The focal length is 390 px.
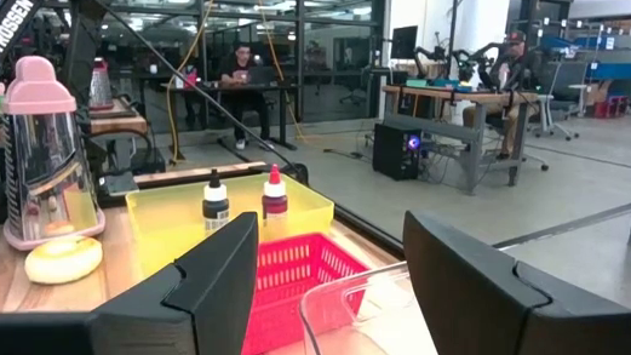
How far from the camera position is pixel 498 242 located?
238.5cm

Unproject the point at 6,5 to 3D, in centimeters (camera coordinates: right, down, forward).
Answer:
(-44.9, -25.0, 53.9)

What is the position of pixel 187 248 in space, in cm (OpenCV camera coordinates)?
(-15.7, 8.7, 47.6)

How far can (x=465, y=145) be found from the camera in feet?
10.668

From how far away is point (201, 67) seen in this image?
439.0 cm

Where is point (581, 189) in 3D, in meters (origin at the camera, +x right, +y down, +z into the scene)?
(2.233, 0.099, 3.335)

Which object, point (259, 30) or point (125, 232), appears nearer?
point (125, 232)

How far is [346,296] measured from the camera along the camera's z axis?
30.6 cm

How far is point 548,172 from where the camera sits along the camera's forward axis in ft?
12.419

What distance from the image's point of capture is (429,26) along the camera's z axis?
4.469m

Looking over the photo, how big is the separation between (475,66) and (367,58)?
86.92 inches

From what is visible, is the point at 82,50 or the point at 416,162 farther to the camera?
the point at 416,162

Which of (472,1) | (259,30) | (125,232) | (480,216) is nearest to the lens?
(125,232)

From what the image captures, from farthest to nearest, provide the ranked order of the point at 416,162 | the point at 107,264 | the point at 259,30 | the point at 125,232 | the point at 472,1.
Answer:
the point at 259,30 → the point at 472,1 → the point at 416,162 → the point at 125,232 → the point at 107,264

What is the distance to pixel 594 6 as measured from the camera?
16.635ft

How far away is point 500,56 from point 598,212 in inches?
53.14

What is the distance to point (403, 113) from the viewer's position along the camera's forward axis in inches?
142.14

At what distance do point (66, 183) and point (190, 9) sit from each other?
429.3cm

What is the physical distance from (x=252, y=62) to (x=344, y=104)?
4.839 feet

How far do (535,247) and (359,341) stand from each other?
2359 millimetres

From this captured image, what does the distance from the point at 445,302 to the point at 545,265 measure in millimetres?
2451

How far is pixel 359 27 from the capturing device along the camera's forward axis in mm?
5086
